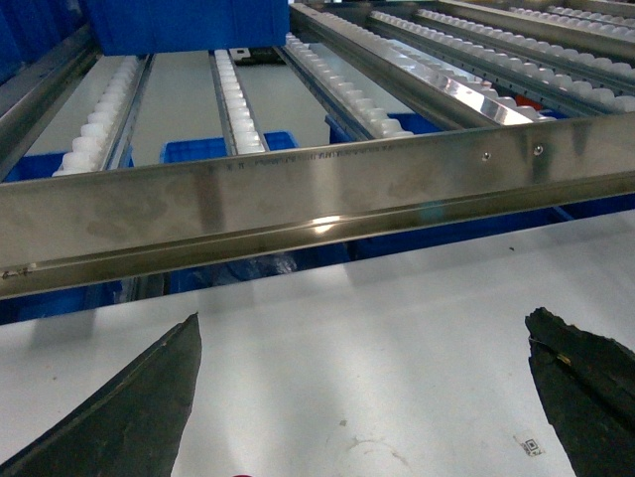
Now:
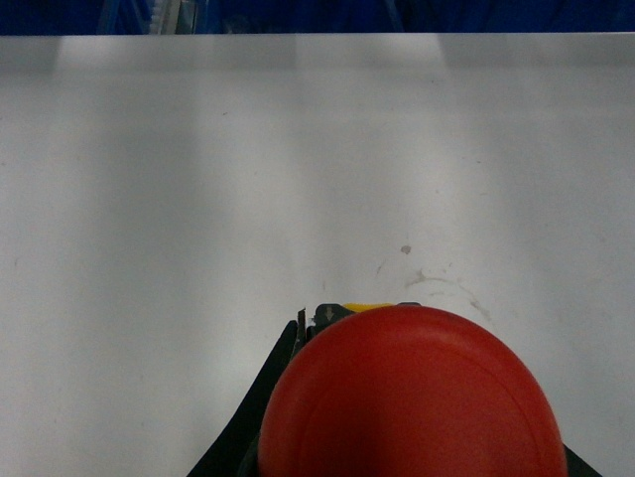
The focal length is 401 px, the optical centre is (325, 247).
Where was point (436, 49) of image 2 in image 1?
[343, 275]
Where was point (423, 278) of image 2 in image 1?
[357, 442]
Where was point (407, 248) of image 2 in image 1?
[344, 422]
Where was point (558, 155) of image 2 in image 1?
[433, 334]
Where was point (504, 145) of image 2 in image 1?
[397, 334]
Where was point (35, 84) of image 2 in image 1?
[78, 348]
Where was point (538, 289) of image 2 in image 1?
[435, 434]
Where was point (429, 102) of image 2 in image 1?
[344, 313]
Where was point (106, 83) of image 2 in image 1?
[127, 339]
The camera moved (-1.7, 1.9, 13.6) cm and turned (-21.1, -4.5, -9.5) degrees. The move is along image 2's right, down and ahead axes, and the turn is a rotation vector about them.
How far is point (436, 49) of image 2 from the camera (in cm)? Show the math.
Same point in image 1: (343, 275)
Lens distortion: small
Corrected for the turn = (343, 275) rotated by (21.1, 4.5, 9.5) degrees = (384, 129)
Shift in y = 129 - 49 = 80 px
Pixels from centre = 129 - 247 = -118 px
Depth = (focal length * move down - pixels from centre * move ahead) / shift = (401 * 1.9 - (-118) * 13.6) / 80 = (761.9 - (-1604.8)) / 80 = 2366.7 / 80 = 29.6 cm
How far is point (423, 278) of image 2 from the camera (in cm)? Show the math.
Same point in image 1: (357, 442)
Lens distortion: small
Corrected for the turn = (357, 442) rotated by (21.1, 4.5, 9.5) degrees = (366, 287)
Shift in x = 366 - 423 = -57 px
Pixels from centre = 366 - 325 = 41 px
Depth = (focal length * move right - pixels from centre * move ahead) / shift = (401 * (-1.7) - 41 * 13.6) / (-57) = (-681.7 - 557.6) / (-57) = -1239.3 / (-57) = 21.7 cm
